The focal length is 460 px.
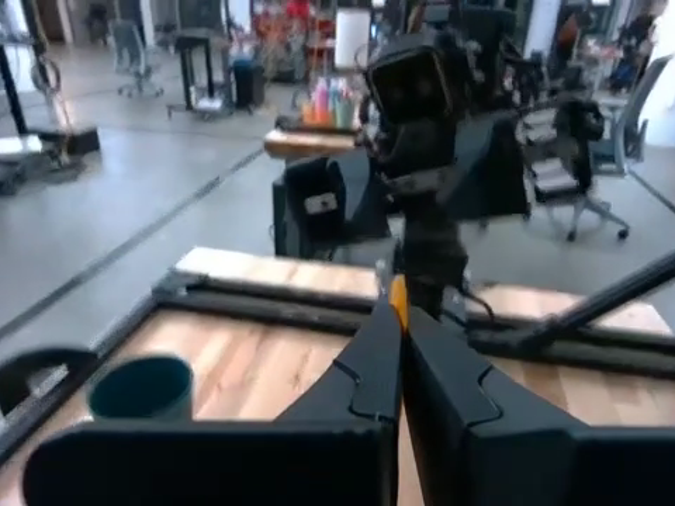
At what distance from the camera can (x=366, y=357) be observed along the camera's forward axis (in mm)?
77

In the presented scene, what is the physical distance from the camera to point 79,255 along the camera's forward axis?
2.57 meters

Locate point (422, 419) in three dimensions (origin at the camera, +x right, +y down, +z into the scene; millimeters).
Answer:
(15, 30, 80)

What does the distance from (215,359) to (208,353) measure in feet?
0.05

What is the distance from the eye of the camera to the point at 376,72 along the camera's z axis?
281 millimetres

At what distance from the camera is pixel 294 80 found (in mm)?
5129

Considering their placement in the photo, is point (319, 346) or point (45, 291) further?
point (45, 291)

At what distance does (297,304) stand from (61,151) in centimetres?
385.9

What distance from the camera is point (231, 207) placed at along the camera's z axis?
3.22m

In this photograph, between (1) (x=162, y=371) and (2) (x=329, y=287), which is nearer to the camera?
(1) (x=162, y=371)

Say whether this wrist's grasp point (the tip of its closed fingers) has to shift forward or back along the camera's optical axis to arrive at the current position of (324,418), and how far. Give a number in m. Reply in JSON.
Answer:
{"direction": "back", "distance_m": 0.050}

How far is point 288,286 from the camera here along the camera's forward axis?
27.44 inches

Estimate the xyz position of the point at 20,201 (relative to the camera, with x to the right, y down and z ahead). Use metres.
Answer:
(-2.207, -0.357, 3.242)

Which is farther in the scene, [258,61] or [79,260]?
[258,61]

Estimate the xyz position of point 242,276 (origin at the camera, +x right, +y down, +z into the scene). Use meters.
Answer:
(-0.149, 0.037, 0.723)

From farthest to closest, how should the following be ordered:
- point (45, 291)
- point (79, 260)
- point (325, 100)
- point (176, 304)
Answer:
point (79, 260) > point (45, 291) > point (325, 100) > point (176, 304)

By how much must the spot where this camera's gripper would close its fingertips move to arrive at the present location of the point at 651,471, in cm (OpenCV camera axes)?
(0.9, -0.3, -7.5)

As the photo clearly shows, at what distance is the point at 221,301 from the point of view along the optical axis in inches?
25.80

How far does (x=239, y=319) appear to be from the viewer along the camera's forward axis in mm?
640

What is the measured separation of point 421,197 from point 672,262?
36.9cm

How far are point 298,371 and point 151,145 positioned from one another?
14.606 feet

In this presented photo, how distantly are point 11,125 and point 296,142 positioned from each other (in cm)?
347.5

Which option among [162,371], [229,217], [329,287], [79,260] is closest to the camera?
[162,371]

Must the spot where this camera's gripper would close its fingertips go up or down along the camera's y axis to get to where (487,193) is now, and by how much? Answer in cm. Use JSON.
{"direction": "up", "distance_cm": 5.3}

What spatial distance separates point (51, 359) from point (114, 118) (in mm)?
5220

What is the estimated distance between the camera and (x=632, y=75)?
15.123 feet

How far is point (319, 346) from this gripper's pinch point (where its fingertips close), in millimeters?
497
